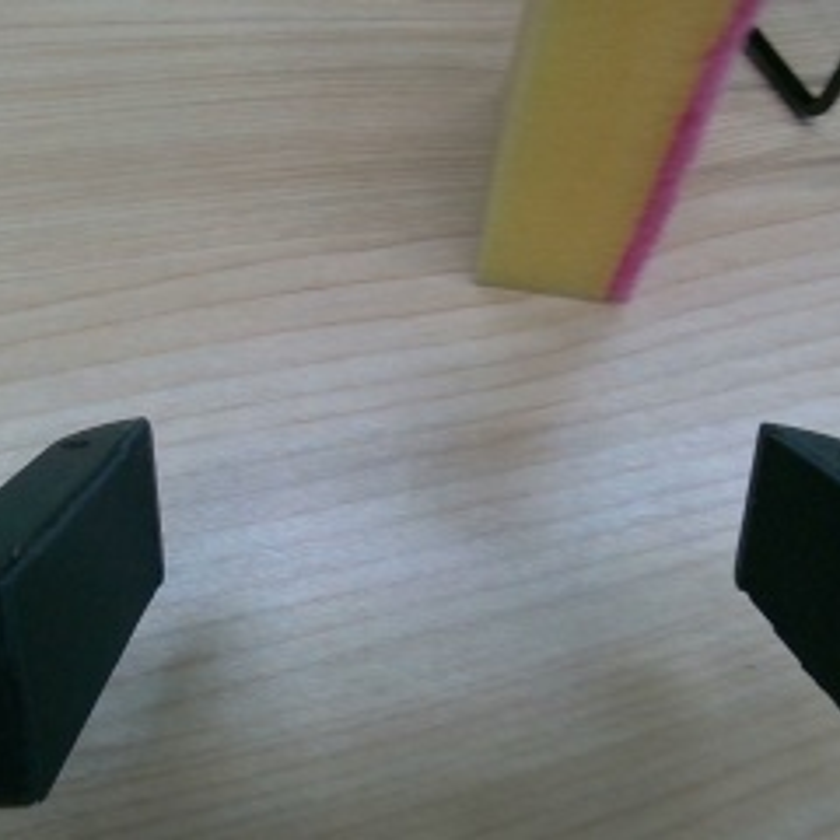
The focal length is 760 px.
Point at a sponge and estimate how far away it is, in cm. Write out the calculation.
Location: (621, 61)
Endpoints: (510, 122), (692, 155)
Size in pixels = sqrt((692 - 510)**2 + (155 - 122)**2) = 185 px
True size ~ 2.9 cm
Distance = focal length * true size / size in pixels = 760 * 2.9 / 185 = 11.9 cm
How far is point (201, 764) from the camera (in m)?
0.102
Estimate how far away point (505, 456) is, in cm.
13.0
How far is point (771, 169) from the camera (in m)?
0.174
